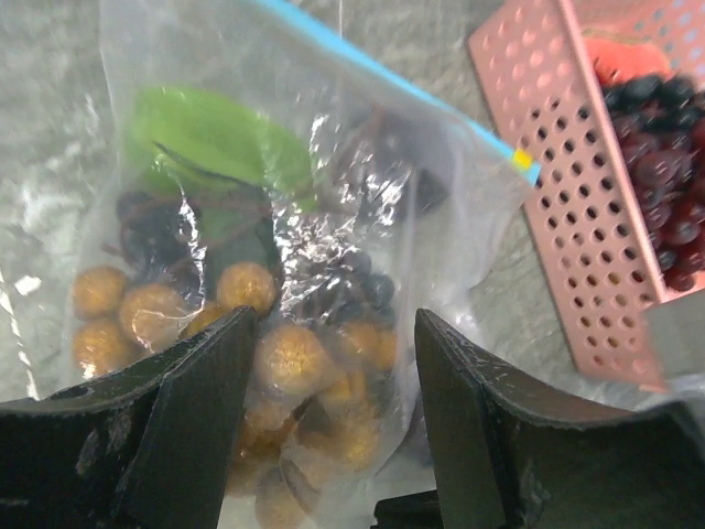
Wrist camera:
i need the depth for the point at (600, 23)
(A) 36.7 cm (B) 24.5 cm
(A)
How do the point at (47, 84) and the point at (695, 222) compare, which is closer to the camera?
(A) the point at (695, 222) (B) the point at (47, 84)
(B)
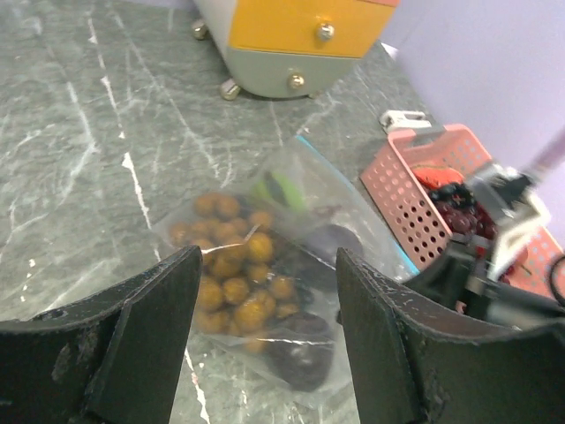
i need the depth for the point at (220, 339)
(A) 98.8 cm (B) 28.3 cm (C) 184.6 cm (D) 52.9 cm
(B)
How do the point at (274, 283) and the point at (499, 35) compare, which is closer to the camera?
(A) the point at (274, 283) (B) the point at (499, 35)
(A)
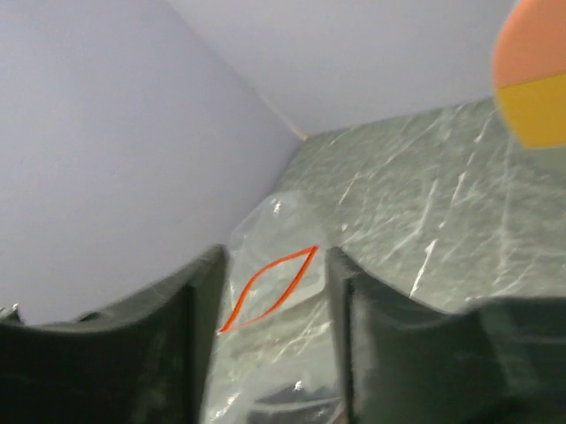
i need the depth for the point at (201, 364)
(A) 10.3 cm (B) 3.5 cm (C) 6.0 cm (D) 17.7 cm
(A)
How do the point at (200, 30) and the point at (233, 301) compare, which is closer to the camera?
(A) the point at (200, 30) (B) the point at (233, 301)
(B)
